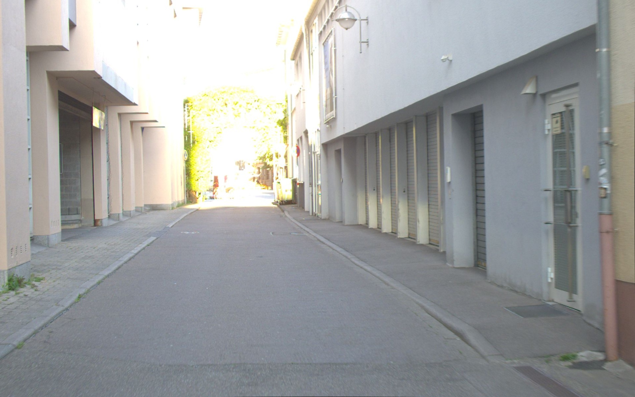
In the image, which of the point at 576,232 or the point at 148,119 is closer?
the point at 576,232

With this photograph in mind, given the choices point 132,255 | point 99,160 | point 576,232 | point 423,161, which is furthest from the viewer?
point 99,160

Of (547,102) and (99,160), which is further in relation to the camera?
(99,160)

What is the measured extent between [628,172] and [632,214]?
0.34m

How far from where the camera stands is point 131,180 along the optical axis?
38.6 metres

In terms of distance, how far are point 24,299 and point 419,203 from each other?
13.7 metres

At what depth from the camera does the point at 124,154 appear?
38276mm

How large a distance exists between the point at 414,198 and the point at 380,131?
15.6 feet

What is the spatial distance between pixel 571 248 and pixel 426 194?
36.6 feet

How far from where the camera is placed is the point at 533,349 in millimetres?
9791

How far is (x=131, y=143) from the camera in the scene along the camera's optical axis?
42542mm

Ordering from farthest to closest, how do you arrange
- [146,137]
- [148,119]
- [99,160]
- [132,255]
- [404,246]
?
1. [146,137]
2. [148,119]
3. [99,160]
4. [404,246]
5. [132,255]

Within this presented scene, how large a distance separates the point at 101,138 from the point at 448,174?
15482 millimetres

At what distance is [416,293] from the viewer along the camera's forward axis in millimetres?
14409

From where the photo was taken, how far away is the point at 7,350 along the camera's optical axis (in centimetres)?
972

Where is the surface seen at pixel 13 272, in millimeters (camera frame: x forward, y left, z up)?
(14079, 3755, -961)

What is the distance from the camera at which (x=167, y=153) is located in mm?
52296

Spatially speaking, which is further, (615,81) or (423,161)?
(423,161)

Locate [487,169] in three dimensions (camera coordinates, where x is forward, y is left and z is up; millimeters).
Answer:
(17111, -2605, 368)

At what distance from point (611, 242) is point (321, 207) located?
1353 inches

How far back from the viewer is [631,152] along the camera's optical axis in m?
9.04

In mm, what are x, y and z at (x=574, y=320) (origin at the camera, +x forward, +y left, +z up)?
(10929, -2504, -1209)

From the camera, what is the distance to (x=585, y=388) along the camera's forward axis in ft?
27.6
